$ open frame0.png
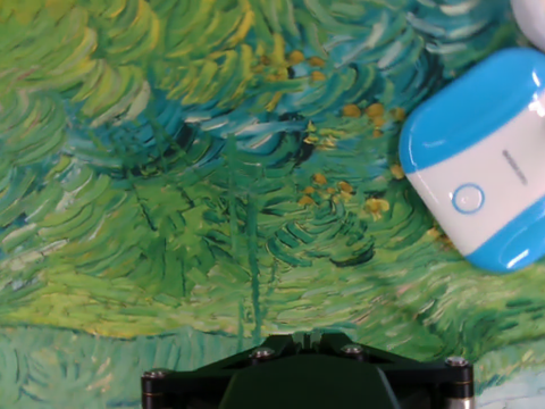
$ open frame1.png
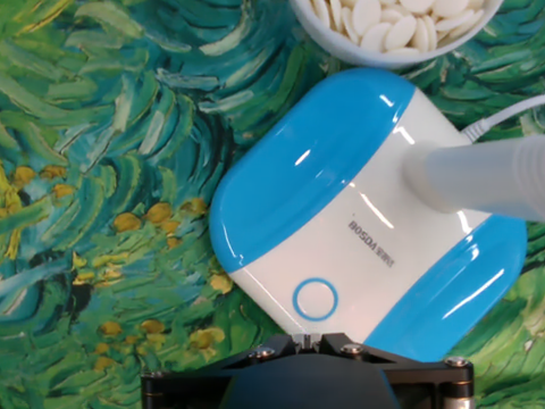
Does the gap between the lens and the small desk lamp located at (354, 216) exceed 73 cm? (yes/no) no
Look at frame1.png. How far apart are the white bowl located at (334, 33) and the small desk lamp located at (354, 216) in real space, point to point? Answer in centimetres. 10.2
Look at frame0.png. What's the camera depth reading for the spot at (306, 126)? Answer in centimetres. 44.9
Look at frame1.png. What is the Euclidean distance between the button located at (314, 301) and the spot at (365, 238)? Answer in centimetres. 4.8
